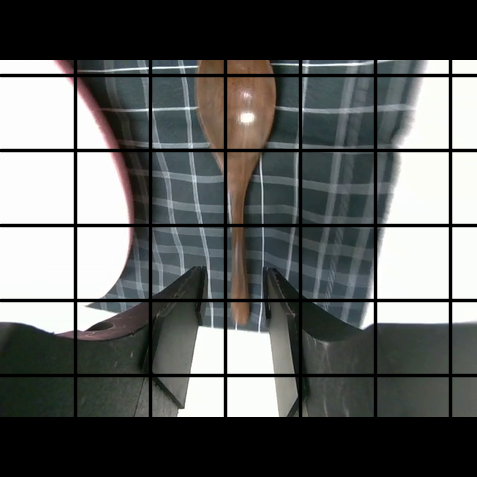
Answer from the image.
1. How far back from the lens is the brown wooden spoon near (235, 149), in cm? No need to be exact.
13 centimetres
